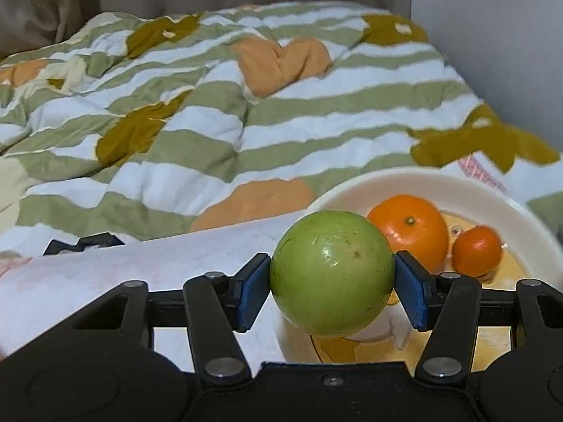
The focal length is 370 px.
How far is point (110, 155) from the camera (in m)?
0.57
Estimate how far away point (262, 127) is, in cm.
67.3
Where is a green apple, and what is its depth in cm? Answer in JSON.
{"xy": [332, 266], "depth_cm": 12.4}
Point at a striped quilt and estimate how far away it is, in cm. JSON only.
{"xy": [136, 130], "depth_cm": 59.5}
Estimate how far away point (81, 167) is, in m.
0.55
